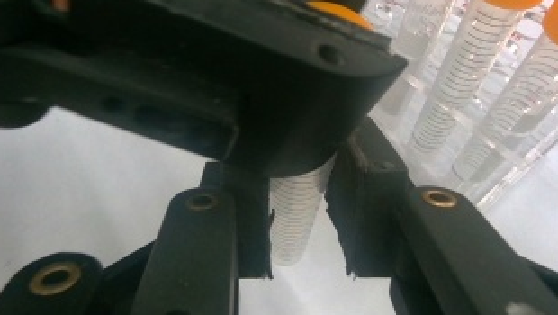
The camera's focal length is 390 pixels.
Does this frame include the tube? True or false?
true
